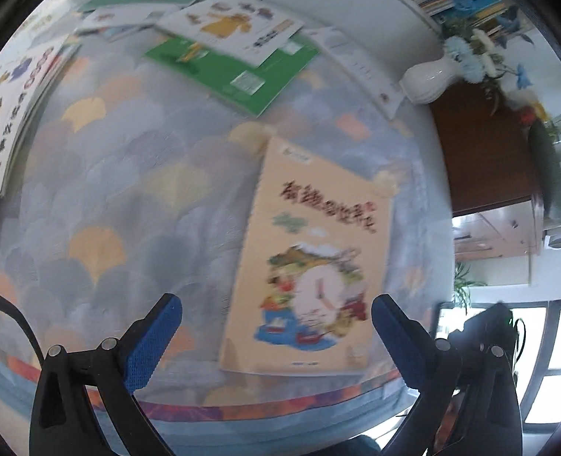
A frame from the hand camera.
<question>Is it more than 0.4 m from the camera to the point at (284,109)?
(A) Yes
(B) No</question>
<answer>B</answer>
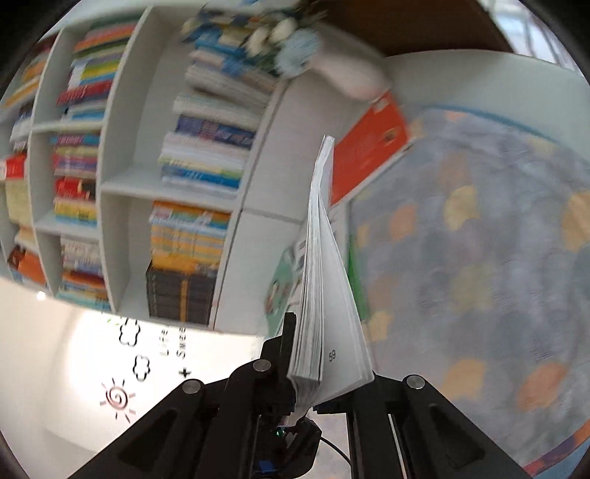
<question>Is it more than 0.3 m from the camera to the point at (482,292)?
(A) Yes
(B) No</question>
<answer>B</answer>
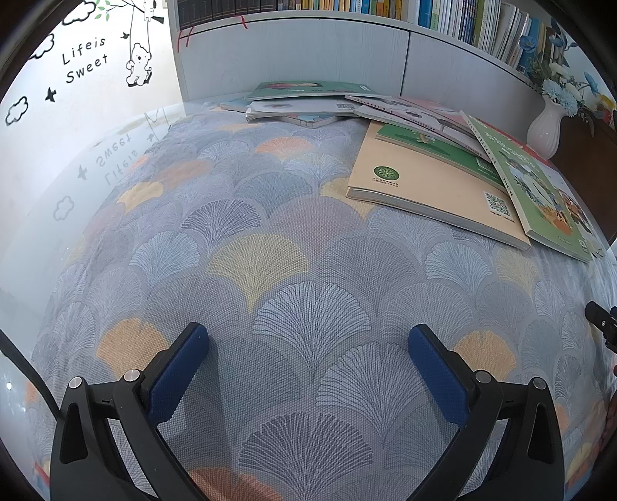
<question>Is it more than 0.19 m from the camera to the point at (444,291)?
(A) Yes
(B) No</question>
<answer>B</answer>
